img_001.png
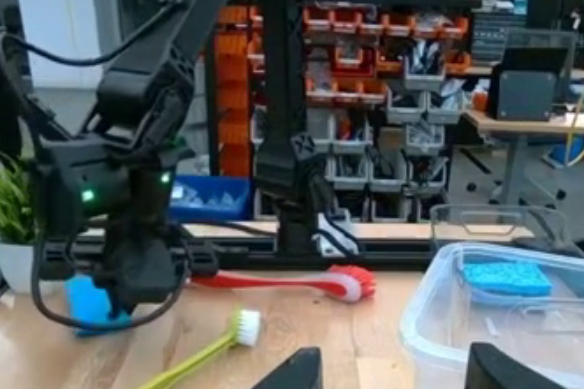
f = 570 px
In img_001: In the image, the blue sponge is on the right.
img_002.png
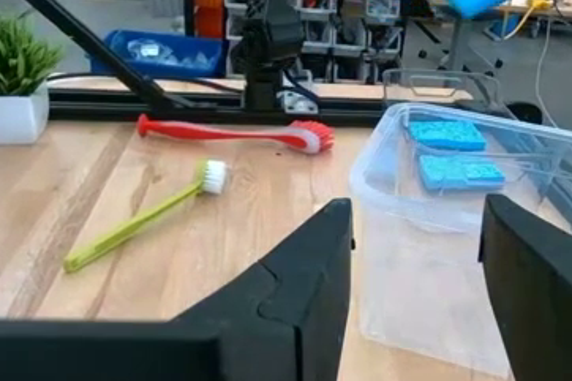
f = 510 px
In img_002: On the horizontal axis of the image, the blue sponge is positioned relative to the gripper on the right.
